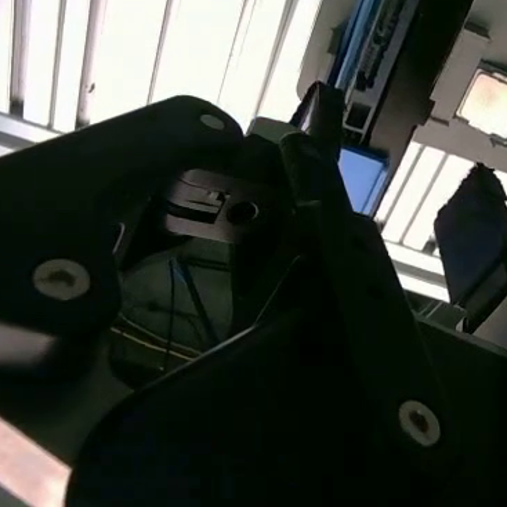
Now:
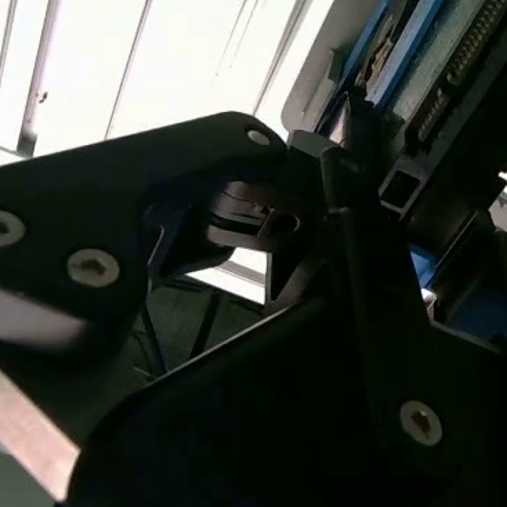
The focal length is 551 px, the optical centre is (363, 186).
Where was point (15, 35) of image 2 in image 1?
[66, 38]
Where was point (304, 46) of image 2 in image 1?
[305, 22]
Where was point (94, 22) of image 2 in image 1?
[129, 21]
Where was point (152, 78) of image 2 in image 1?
[181, 63]
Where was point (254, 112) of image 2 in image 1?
[269, 84]
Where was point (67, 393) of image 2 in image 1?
on the gripper
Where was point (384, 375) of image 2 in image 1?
on the gripper
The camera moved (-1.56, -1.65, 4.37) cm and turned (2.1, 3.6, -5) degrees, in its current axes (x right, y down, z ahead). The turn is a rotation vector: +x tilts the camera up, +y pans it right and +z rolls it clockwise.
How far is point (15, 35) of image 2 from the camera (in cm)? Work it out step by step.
Same point in image 1: (66, 38)
Lens distortion: small
Corrected for the turn = (66, 38) rotated by (-2.1, -3.6, 5) degrees = (37, 27)
Disparity in x = 37 - 15 = 22 px
Pixels from centre = 37 - 363 = -326 px
Depth = (focal length × move right - pixels from centre × move ahead) / disparity = (551 × (-1.56) - (-326) × 4.37) / 22 = (-859.56 - (-1424.62)) / 22 = 565.06 / 22 = 25.7 cm
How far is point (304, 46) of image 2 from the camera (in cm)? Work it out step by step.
Same point in image 1: (305, 22)
Lens distortion: small
Corrected for the turn = (305, 22) rotated by (-2.1, -3.6, 5) degrees = (284, 37)
Disparity in x = 284 - 304 = -20 px
Pixels from centre = 284 - 363 = -79 px
Depth = (focal length × move right - pixels from centre × move ahead) / disparity = (551 × (-1.56) - (-79) × 4.37) / (-20) = (-859.56 - (-345.23)) / (-20) = -514.33 / (-20) = 25.7 cm
